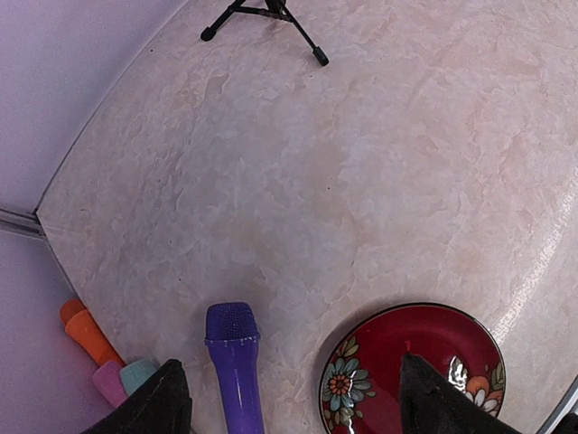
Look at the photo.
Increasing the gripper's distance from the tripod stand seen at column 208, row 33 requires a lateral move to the right.
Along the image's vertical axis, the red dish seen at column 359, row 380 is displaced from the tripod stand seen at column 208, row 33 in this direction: down.
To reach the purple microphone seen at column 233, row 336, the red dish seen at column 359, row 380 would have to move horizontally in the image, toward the left.
